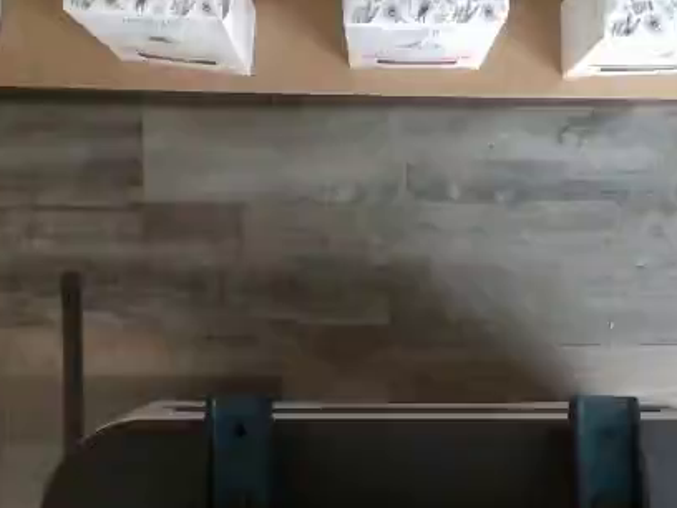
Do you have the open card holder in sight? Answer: no
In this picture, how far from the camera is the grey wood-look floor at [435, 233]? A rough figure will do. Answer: 100 centimetres
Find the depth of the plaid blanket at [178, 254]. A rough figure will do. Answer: I'd need a view that shows the plaid blanket, and this one doesn't.
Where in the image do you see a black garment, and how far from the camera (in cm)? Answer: I can't see the black garment here.
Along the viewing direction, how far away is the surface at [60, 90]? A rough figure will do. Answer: 103 centimetres
